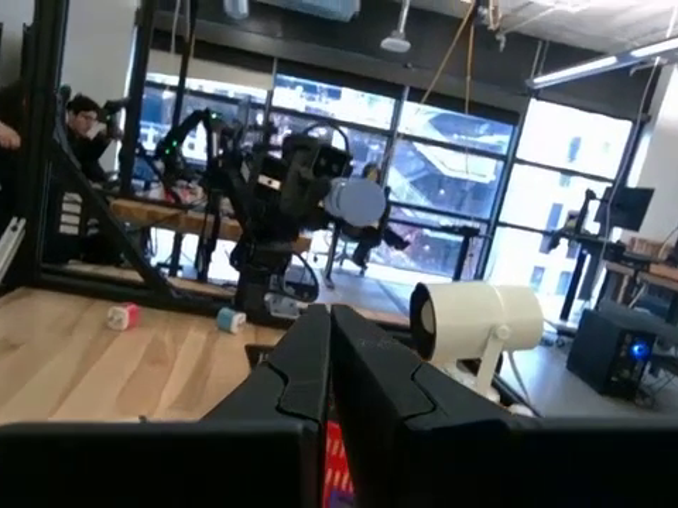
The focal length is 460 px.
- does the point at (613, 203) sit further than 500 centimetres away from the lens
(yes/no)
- No.
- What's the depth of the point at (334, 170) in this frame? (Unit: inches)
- Roughly 23.8 inches.
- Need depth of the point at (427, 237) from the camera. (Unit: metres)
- Roughly 4.636 metres.
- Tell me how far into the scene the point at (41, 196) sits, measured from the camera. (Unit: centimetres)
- Roughly 65.1 centimetres.
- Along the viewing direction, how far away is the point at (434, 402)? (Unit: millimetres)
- Roughly 63 millimetres.
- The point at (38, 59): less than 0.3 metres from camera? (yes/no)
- No.
